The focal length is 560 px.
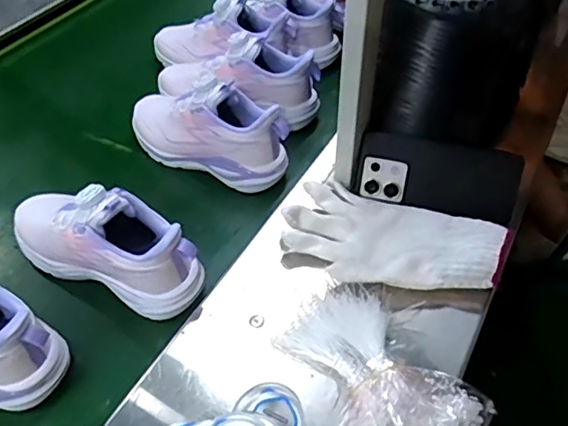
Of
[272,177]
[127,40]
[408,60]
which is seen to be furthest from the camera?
[127,40]

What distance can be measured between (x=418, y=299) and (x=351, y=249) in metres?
0.079

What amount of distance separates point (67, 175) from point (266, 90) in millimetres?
270

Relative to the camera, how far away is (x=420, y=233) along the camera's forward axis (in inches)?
21.81

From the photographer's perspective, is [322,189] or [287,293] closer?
[287,293]

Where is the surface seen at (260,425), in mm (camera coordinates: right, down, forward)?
(-17, 153, 399)

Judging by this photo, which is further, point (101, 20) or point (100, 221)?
point (101, 20)

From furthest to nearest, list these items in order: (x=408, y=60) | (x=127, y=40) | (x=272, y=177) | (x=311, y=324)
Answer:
(x=127, y=40) → (x=272, y=177) → (x=408, y=60) → (x=311, y=324)

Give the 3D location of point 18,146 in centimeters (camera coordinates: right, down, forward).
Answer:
(-34.8, -8.7, 72.6)

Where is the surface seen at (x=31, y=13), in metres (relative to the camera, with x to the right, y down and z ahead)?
(-0.421, -0.332, 0.927)

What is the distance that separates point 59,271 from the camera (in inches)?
22.34

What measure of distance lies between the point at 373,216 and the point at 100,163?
0.352 meters

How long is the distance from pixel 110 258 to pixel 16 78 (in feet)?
1.498

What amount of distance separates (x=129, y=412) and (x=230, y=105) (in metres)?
0.361

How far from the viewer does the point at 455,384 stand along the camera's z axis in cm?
43.4

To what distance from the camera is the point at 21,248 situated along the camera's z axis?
1.903 feet

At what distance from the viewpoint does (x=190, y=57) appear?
80.1 centimetres

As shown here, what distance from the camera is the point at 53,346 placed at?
0.485 meters

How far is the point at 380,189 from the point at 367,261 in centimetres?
10.0

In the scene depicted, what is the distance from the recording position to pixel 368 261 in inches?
20.90

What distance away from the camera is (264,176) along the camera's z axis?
25.25 inches

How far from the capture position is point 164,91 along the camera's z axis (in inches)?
29.70

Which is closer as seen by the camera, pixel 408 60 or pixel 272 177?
pixel 408 60
